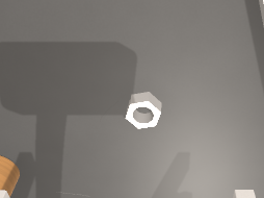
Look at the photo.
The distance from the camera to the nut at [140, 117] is 177 mm.
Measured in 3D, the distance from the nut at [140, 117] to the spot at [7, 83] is 68 mm.
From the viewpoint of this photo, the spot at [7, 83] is 178 mm away.
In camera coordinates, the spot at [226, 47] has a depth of 154 mm.
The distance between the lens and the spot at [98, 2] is 149 mm.
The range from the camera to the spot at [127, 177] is 211 mm.
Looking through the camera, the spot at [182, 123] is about 182 mm away.
